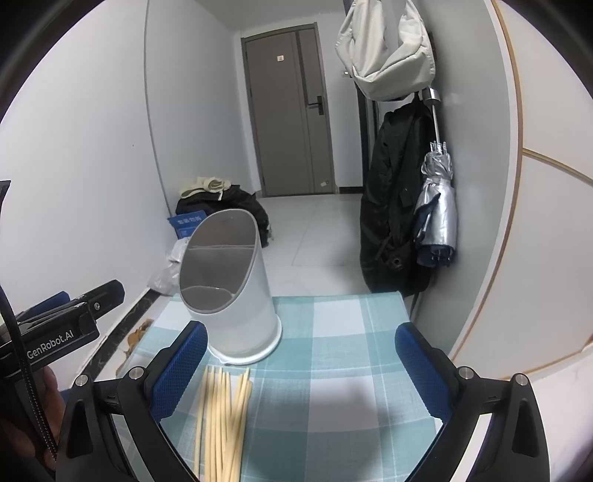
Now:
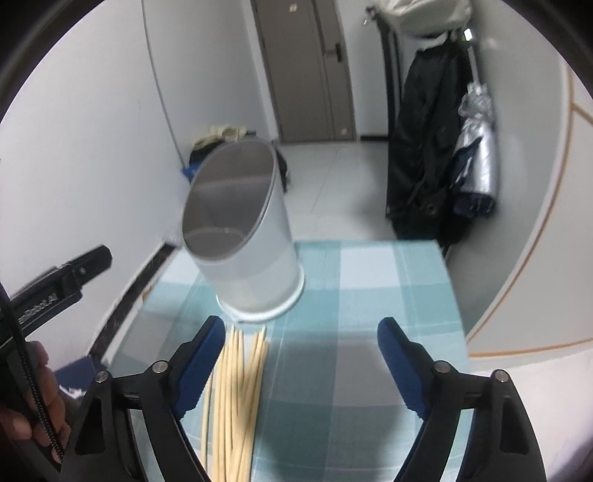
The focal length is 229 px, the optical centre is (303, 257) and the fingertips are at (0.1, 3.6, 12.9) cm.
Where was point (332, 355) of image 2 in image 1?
[306, 392]
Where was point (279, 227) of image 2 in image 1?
[260, 284]
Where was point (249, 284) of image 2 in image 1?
[236, 332]
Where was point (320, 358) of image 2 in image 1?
[296, 394]
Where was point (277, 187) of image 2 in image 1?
[258, 253]
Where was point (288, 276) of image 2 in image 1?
[269, 326]
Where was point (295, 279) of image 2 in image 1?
[274, 329]
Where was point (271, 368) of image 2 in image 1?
[254, 403]
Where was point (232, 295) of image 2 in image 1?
[221, 342]
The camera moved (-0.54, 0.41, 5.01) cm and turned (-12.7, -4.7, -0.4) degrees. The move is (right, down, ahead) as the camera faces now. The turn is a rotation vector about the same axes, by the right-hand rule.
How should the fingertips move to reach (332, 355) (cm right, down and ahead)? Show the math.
Same point in image 1: (306, 392)
Lens distortion: too large to triangulate
Depth ≈ 21.2 cm
Right of the camera ≈ 2.9 cm
Down from the camera ≈ 9.8 cm
From the fingertips = (right, down, depth) − fingertips = (2.9, 9.8, 21.2) − (0.1, 3.6, 12.9) = (2.8, 6.2, 8.3) cm
Is that point where the fingertips would close? no
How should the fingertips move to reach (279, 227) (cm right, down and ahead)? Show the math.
Same point in image 1: (260, 284)
Lens distortion: small
Without the rotation = (260, 284) rotated by (12.7, 4.7, 0.4) degrees = (279, 233)
Disparity in y = 233 − 227 = 6 px, too small to triangulate
Depth ≈ 20.9 cm
Right of the camera = (x − centre x) × depth / focal length = (279 − 303) × 20.9 / 229 = -2.2 cm
Down from the camera = (y − centre y) × depth / focal length = (227 − 257) × 20.9 / 229 = -2.7 cm
From the fingertips = (right, down, depth) − fingertips = (-2.2, -2.7, 20.9) − (0.1, 3.6, 12.9) = (-2.3, -6.3, 8.0) cm
Is that point where the fingertips would close? no
